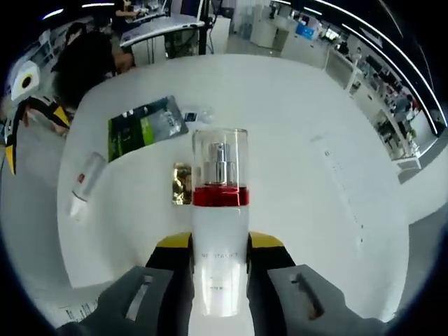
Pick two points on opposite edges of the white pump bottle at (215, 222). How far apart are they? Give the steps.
Actual size: about 3.5 cm
Opposite edges: (192, 222), (248, 222)
Size in pixels = 248 - 192 = 56 px
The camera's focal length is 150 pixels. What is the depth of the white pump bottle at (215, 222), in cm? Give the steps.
Depth = focal length * actual size / size in pixels = 150 * 3.5 / 56 = 9.4 cm
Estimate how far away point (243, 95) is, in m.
0.32
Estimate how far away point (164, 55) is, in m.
1.25
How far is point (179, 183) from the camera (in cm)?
21.1
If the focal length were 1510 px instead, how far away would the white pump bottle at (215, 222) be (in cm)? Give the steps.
Depth = focal length * actual size / size in pixels = 1510 * 3.5 / 56 = 94.4 cm
